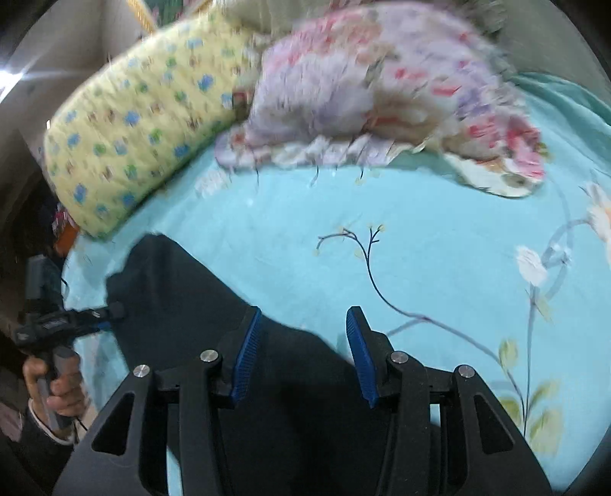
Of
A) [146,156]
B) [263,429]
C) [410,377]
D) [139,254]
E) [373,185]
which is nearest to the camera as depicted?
[410,377]

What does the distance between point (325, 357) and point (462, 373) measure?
0.275ft

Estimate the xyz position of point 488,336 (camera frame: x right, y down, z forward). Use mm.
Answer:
(113, 51, 102)

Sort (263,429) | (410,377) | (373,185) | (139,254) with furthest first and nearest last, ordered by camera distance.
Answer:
(139,254)
(373,185)
(263,429)
(410,377)

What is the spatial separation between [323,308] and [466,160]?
0.192 meters

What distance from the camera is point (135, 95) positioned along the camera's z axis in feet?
0.904

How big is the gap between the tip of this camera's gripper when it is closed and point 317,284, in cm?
4.8

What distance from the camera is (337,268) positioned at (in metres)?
0.176

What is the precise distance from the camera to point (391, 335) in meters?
0.132

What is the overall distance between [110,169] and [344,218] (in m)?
0.396

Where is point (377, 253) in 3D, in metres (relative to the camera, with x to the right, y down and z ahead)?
(0.055, 0.001, 0.168)

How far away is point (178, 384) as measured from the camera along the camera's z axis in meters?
0.066

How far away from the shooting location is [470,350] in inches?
4.09

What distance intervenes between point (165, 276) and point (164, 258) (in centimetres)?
2.4

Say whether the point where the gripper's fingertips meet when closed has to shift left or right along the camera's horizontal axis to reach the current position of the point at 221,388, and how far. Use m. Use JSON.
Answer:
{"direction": "left", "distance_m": 0.028}

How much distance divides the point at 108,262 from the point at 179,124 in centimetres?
27.4

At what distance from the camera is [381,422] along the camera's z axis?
9.6 centimetres

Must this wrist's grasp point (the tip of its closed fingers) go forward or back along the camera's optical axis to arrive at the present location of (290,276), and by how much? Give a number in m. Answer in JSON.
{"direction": "forward", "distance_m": 0.059}

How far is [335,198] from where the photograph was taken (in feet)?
0.710

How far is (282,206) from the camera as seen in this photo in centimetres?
24.0

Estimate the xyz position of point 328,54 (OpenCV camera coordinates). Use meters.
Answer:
(0.034, -0.255, 0.222)

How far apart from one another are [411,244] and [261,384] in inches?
5.57

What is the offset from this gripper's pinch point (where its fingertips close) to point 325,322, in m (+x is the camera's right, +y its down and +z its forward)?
(0.014, 0.011, 0.026)

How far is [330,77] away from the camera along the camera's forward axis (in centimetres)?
22.6

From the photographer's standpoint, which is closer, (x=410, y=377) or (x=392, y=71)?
(x=410, y=377)

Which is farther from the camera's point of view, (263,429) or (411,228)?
(411,228)

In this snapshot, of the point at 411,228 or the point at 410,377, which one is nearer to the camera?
the point at 410,377
